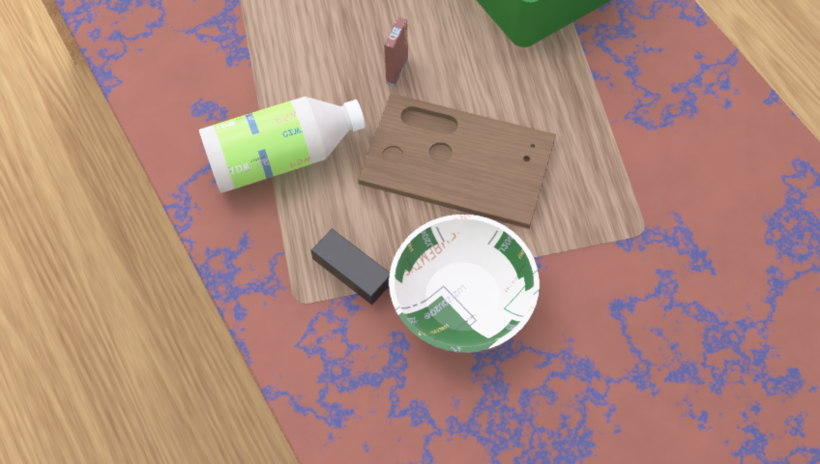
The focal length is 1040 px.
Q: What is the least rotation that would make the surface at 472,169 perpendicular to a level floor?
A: ~90°
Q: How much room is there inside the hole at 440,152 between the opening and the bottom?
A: ~0.5 centimetres
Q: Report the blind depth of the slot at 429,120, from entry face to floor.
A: ~0.8 centimetres
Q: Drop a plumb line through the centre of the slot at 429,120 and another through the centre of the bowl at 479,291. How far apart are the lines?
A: ~20.0 centimetres
